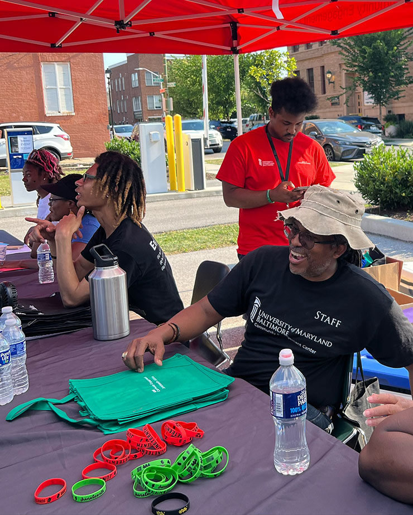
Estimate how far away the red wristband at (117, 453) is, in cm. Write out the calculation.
Opposite edges: (101, 452), (130, 452)
True size ≈ 8.6 cm
Apparent size = 130 − 101 = 29 px
Focal length ≈ 560 px
Distance = focal length × true size ÷ apparent size = 560 × 8.6 ÷ 29 = 166.1 cm
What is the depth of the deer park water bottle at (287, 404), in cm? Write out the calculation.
Opposite edges: (286, 348), (292, 476)
True size ≈ 35.7 cm
Apparent size = √((292 − 286)² + (476 − 348)²) = 128 px
Distance = focal length × true size ÷ apparent size = 560 × 35.7 ÷ 128 = 156.2 cm
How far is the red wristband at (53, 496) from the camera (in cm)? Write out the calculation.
Opposite edges: (33, 496), (66, 484)
True size ≈ 9.1 cm
Apparent size = √((66 − 33)² + (496 − 484)²) = 35 px
Distance = focal length × true size ÷ apparent size = 560 × 9.1 ÷ 35 = 145.6 cm
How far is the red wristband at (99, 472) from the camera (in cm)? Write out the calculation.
Opposite edges: (82, 469), (116, 473)
True size ≈ 9.5 cm
Apparent size = √((116 − 82)² + (473 − 469)²) = 34 px
Distance = focal length × true size ÷ apparent size = 560 × 9.5 ÷ 34 = 156.5 cm
